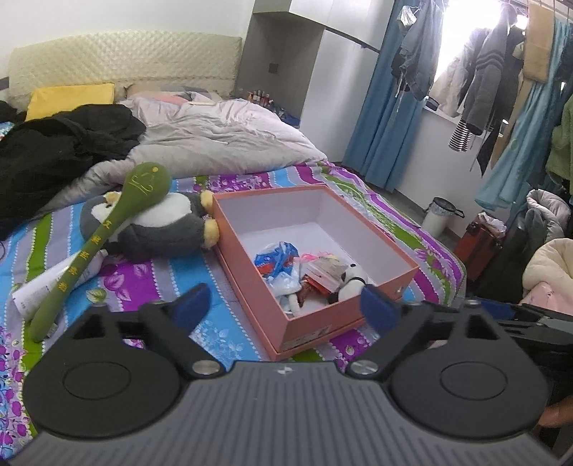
* **depth at the spot at pixel (245, 348):** 39 cm
* **est. distance the spot at pixel (245, 348) to the spot at pixel (282, 74):** 225 cm
* **closer to viewer the spot at pixel (72, 195) vs the spot at pixel (144, 52):** the spot at pixel (72, 195)
* **the spot at pixel (300, 141) z distance from camera:** 126 cm
* **the spot at pixel (282, 74) depth:** 207 cm
* **the spot at pixel (436, 113) camera distance:** 194 cm
* **range the spot at pixel (436, 113) to the spot at pixel (320, 71):** 107 cm
